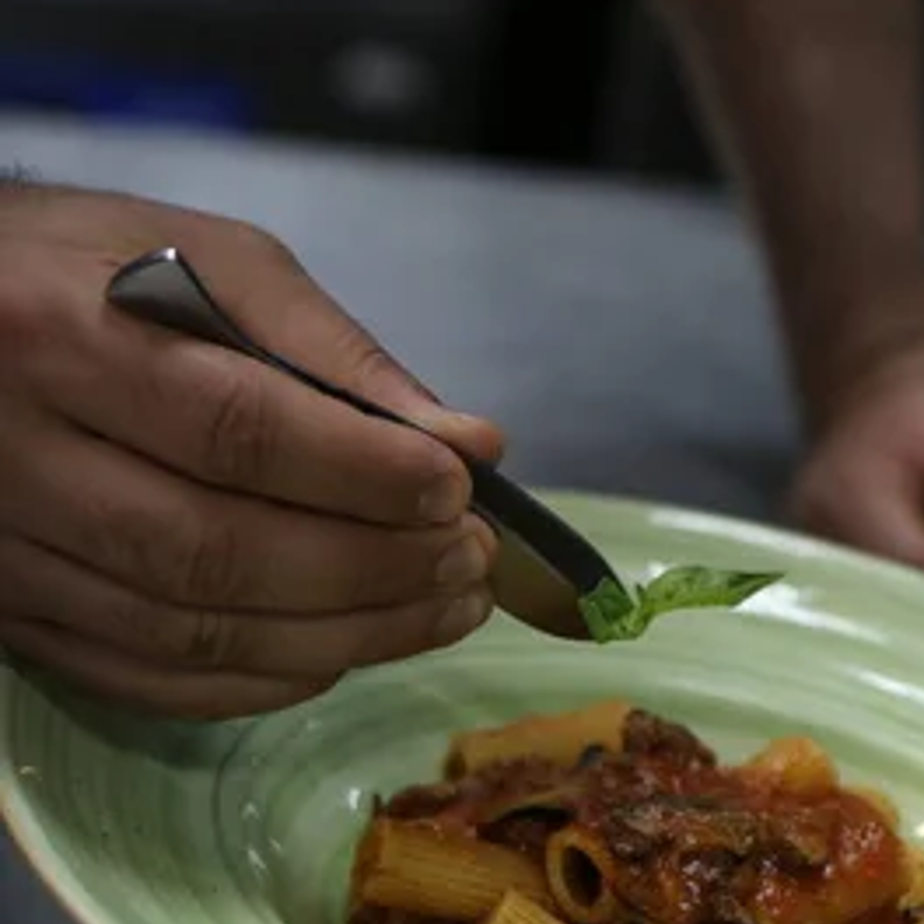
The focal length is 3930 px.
Find the distance between the spot at pixel (820, 705) and the metal tongs at (502, 502).
4.4 in

Need the closer of the spot at pixel (50, 243) and the spot at pixel (817, 5) to the camera.
The spot at pixel (50, 243)

Compared with the spot at pixel (1, 708), is the spot at pixel (820, 705) closer to the camera? (yes/no)
No

What depth does the camera see the metal tongs at?
30.1 in

The spot at pixel (817, 5) to the spot at pixel (1, 708), how far?
19.3 in

